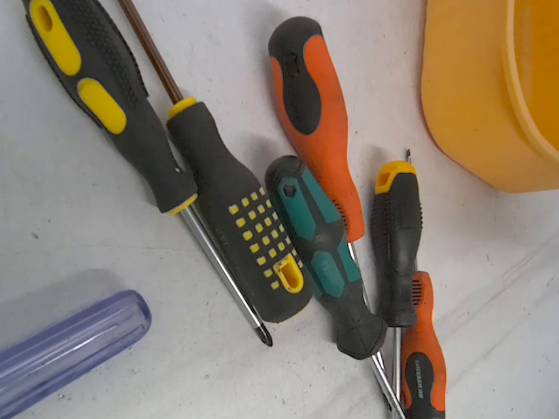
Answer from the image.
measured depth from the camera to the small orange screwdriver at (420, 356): 24.3 centimeters
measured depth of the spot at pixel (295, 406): 20.8 centimeters
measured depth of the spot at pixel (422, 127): 31.0 centimeters
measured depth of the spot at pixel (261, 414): 19.5 centimeters
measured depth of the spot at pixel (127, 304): 15.1 centimeters
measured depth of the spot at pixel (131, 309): 15.1 centimeters
